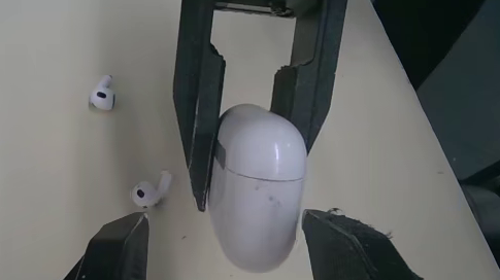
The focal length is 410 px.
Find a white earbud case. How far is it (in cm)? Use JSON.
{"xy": [256, 185], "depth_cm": 9.2}
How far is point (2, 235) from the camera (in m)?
0.21
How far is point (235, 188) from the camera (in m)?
0.10
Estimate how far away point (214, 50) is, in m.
0.12
